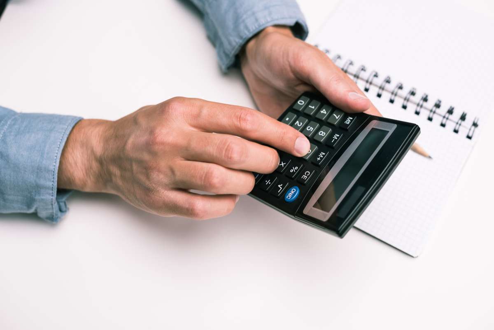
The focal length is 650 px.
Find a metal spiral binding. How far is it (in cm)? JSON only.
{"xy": [406, 98], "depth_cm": 54.6}
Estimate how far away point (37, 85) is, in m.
0.563
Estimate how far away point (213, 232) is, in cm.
49.4
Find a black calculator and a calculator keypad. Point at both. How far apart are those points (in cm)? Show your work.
Black calculator: at (334, 165), depth ≈ 45.6 cm
Calculator keypad: at (320, 153), depth ≈ 46.5 cm
Offset across the image ≈ 1.3 cm
Depth offset = 46.5 - 45.6 = 0.9 cm
Straight-line distance = sqrt(offset across the image^2 + depth offset^2) = sqrt(1.3^2 + 0.9^2) = 1.6 cm
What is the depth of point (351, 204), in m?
0.425
